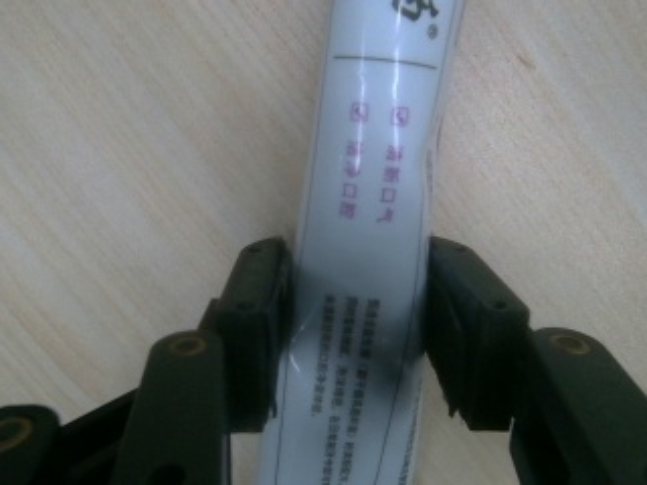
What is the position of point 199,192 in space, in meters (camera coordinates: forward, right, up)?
(0.107, -0.031, 0.012)

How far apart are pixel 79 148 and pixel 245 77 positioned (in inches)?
1.77

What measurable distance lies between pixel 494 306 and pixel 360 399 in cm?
2.8

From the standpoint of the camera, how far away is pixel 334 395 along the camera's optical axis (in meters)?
0.077

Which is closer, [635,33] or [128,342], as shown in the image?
[635,33]

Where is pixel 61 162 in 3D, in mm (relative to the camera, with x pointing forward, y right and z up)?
(108, -65, 20)

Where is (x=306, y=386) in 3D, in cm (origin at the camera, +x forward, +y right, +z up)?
(7.7, -0.3, -2.6)

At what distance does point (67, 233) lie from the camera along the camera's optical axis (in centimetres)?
11.1

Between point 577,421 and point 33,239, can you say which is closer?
point 577,421

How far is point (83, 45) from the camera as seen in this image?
0.102 metres

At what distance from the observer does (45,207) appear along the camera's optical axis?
0.110m

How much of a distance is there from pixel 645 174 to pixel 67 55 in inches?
5.42

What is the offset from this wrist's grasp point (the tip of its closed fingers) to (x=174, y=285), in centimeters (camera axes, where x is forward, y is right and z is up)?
(0.0, -4.4, -0.5)

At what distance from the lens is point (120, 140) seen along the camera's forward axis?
0.106 metres

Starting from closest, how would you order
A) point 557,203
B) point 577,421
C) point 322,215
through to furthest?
point 577,421
point 322,215
point 557,203

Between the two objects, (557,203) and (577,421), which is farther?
(557,203)

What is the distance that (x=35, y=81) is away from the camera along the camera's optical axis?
0.104 metres

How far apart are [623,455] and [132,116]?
0.110 m

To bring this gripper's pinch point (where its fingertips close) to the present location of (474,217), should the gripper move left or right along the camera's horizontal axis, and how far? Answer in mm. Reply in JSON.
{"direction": "right", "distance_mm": 30}

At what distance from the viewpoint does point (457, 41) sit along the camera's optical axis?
98 mm

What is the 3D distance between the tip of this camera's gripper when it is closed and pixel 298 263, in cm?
3.8

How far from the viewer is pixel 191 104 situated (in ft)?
0.339

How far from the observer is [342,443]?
0.258 ft

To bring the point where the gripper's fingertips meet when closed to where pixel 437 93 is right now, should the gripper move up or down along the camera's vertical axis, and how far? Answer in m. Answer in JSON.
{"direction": "up", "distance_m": 0.030}

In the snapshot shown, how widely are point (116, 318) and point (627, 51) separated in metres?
0.138

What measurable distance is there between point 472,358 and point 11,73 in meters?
0.120

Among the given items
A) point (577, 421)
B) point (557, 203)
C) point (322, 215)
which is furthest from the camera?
point (557, 203)
